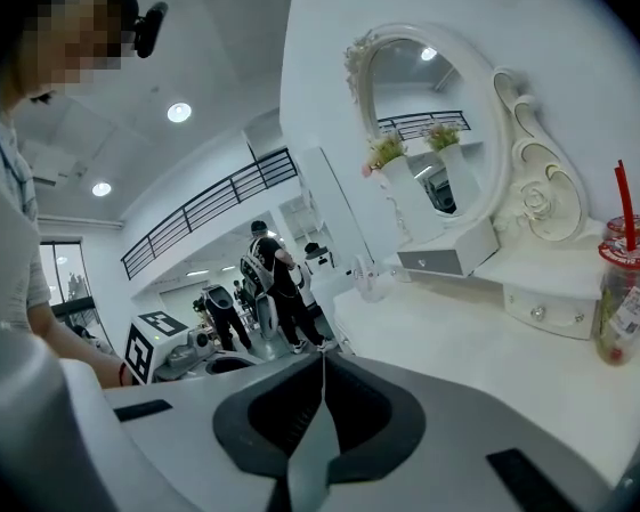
Verify: the point at (334, 181) has smaller depth from the camera than the point at (221, 260).

Yes

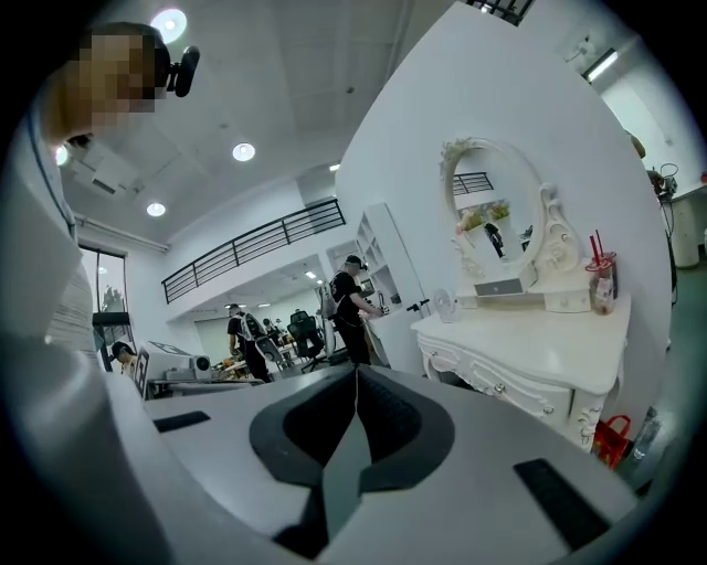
Verify: the point at (371, 251) has smaller depth from the camera than the point at (243, 155).

Yes

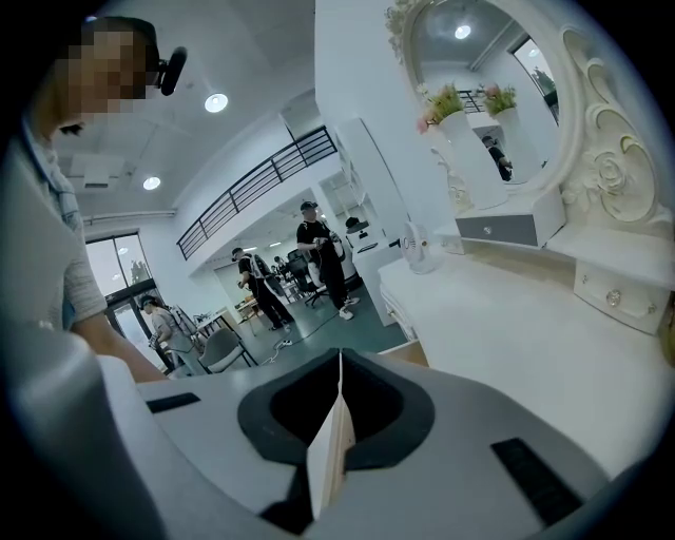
Verify: the point at (204, 252) has smaller depth from the camera than the point at (314, 339).

No

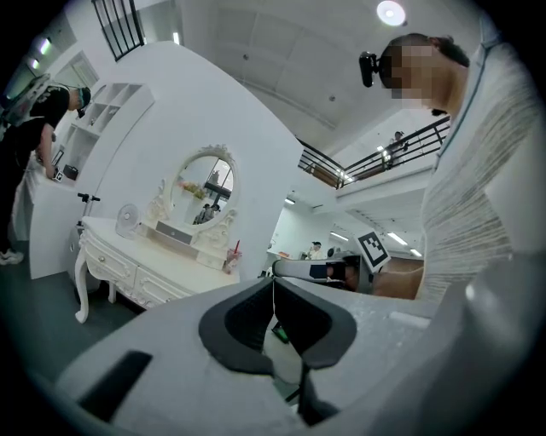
Verify: the point at (372, 289) has smaller depth from the camera than the point at (304, 248).

Yes

